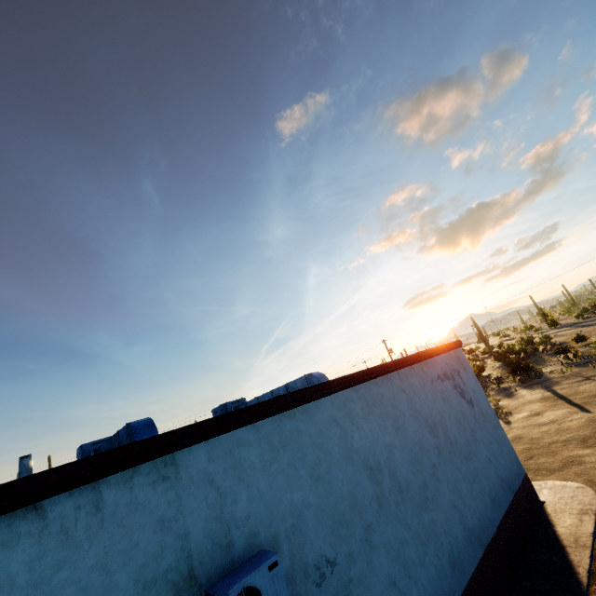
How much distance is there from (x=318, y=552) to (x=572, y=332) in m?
64.0

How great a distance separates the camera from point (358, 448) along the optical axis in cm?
556

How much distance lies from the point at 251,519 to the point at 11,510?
2.55 metres

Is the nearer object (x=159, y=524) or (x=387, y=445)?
(x=159, y=524)

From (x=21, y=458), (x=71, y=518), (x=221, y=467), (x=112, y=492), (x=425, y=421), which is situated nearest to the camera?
(x=71, y=518)

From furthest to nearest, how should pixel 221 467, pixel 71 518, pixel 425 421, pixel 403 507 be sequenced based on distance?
pixel 425 421
pixel 403 507
pixel 221 467
pixel 71 518

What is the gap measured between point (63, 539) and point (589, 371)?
31.2m

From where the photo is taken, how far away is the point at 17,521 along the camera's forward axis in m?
2.76

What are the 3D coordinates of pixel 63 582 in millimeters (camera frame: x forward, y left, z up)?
(2758, 2167, -2633)

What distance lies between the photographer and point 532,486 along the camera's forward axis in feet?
29.0

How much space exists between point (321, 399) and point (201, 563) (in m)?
2.90

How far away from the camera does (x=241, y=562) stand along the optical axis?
144 inches

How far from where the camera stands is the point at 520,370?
3014 cm

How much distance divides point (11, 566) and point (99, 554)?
67 cm

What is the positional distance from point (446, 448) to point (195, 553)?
611cm

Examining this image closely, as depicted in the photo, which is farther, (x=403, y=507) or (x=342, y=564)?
(x=403, y=507)

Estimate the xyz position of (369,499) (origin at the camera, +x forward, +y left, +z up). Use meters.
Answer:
(5.19, -1.24, -3.51)

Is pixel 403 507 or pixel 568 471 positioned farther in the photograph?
pixel 568 471

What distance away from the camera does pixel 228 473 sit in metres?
4.03

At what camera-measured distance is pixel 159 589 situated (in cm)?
312

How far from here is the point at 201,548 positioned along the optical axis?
348 cm

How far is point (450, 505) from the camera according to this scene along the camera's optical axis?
250 inches

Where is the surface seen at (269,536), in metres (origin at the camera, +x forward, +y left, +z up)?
(3.97, 0.38, -3.18)
